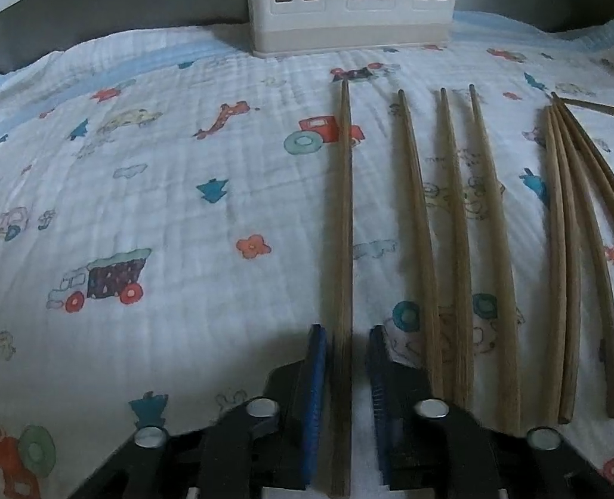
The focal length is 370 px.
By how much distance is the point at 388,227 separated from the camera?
158 mm

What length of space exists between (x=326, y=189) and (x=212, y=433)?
0.129m

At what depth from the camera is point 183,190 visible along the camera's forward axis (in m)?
0.179

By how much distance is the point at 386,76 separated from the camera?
244 mm

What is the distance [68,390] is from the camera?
0.383 ft

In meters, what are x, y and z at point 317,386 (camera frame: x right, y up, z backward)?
(0.002, -0.034, -0.087)

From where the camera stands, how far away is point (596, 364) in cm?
10.9

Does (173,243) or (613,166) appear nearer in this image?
(173,243)

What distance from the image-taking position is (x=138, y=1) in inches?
11.03

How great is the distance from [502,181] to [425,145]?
1.87 inches

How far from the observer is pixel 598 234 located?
144mm

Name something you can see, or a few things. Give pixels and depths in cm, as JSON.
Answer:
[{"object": "cartoon-print cloth", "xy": [107, 216], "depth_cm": 17.2}]

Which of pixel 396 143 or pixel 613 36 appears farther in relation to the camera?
pixel 613 36

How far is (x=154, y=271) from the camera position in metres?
0.150

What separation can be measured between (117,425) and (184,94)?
0.731 ft

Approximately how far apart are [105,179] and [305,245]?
130mm

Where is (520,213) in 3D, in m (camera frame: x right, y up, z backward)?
(0.104, 0.018, -0.158)

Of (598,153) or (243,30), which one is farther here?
(243,30)
